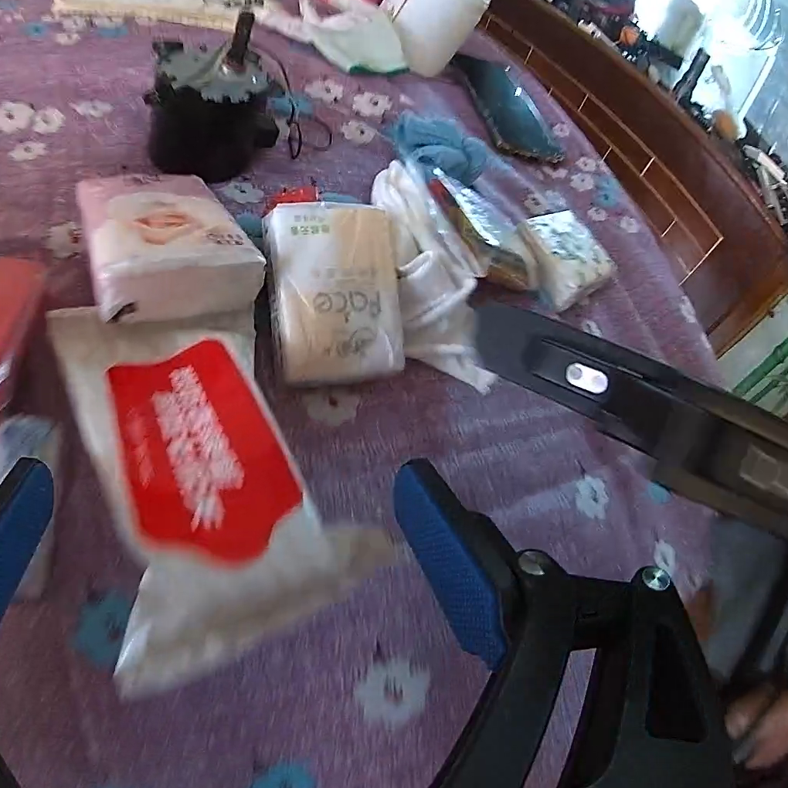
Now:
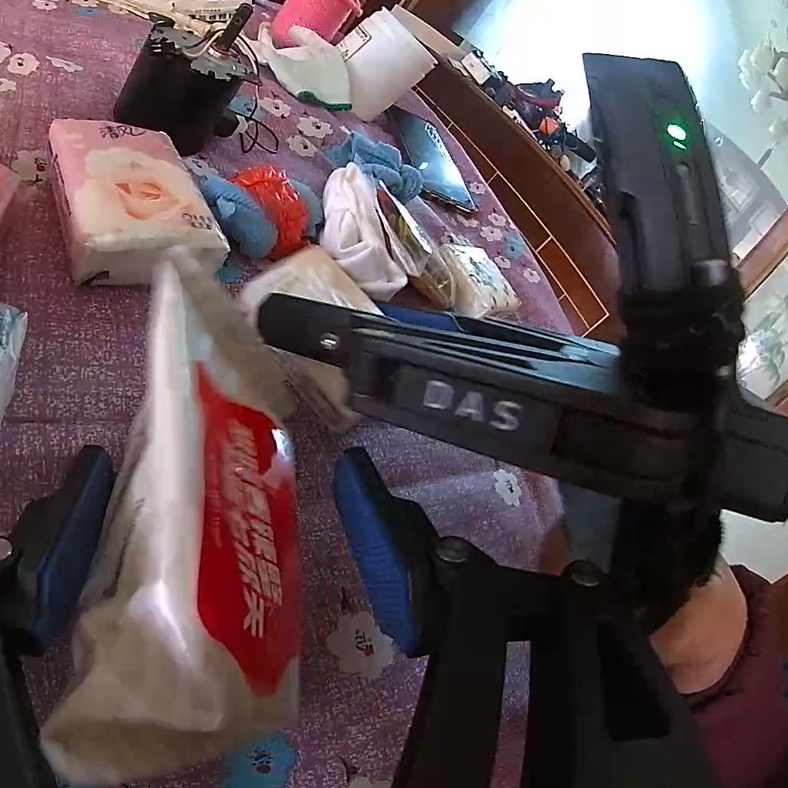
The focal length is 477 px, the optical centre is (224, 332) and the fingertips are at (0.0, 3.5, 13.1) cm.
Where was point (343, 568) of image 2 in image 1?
[381, 618]
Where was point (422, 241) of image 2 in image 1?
[488, 230]
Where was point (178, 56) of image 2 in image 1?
[183, 92]
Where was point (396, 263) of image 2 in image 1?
[460, 266]
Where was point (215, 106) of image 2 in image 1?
[243, 126]
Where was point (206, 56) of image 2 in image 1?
[219, 76]
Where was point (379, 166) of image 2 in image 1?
[437, 147]
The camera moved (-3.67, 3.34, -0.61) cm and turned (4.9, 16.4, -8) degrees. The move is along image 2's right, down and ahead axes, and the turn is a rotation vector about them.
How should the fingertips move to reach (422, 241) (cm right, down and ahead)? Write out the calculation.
Match in image 1: (488, 230)
Lens distortion: too large to triangulate
Depth by eye ≈ 21.7 cm
Right of the camera ≈ 9.7 cm
Down from the camera ≈ -4.5 cm
Offset = (right, down, depth) - fingertips = (9.7, -4.5, 21.7) - (0.0, 3.5, 13.1) = (9.7, -8.0, 8.6) cm
If I closed now, would that point be between the fingertips? no
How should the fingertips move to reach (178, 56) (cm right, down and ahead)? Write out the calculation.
Match in image 1: (183, 92)
Lens distortion: too large to triangulate
Depth by eye ≈ 20.1 cm
Right of the camera ≈ -2.3 cm
Down from the camera ≈ -13.3 cm
Offset = (right, down, depth) - fingertips = (-2.3, -13.3, 20.1) - (0.0, 3.5, 13.1) = (-2.3, -16.8, 7.0) cm
If I closed now, would that point be between the fingertips? no
